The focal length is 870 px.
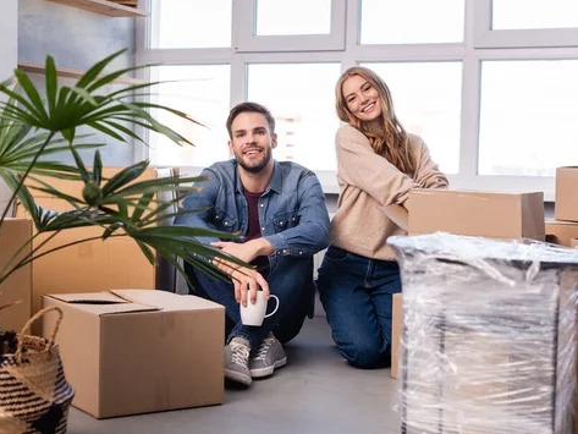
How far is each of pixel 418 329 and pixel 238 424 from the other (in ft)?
2.25

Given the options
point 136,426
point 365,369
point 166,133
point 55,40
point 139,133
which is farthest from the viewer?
point 139,133

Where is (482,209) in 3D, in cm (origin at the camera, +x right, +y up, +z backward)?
(53, 2, -240)

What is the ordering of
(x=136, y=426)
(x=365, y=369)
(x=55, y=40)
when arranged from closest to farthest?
1. (x=136, y=426)
2. (x=365, y=369)
3. (x=55, y=40)

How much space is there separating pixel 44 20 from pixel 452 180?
6.24 feet

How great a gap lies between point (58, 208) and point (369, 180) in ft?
3.76

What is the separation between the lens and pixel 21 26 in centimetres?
360

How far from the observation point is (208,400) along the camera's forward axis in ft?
7.95

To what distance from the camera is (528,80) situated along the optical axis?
378cm

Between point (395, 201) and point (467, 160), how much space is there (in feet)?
3.40

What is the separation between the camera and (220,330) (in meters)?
2.44

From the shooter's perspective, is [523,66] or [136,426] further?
[523,66]

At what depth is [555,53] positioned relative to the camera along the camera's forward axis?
3.68m

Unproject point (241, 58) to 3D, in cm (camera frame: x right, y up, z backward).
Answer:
(-23, 76, -419)

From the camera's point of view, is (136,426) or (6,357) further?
(136,426)

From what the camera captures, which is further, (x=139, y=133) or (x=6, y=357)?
(x=139, y=133)

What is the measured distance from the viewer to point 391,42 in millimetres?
3976

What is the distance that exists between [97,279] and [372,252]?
988 millimetres

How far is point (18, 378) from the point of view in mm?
1767

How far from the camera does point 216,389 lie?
2442 millimetres

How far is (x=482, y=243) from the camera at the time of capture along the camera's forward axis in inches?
72.9

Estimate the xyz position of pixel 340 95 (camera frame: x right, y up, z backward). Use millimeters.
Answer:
(186, 439, -3151)

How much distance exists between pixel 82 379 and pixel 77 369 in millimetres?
33
